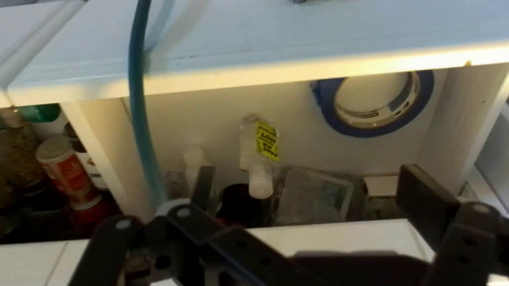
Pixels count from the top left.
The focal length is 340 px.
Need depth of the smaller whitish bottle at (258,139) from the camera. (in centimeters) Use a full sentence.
Looking through the camera, the smaller whitish bottle at (258,139) is about 35.0 centimeters away.
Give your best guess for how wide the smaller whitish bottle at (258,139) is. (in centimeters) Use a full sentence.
From the image, the width of the smaller whitish bottle at (258,139) is estimated at 4.0 centimeters.
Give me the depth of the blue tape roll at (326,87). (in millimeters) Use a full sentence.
The camera is separated from the blue tape roll at (326,87) by 321 millimeters.
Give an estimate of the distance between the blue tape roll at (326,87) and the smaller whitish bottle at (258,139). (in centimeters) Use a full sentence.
A straight line from the blue tape roll at (326,87) to the smaller whitish bottle at (258,139) would be 8.5 centimeters long.
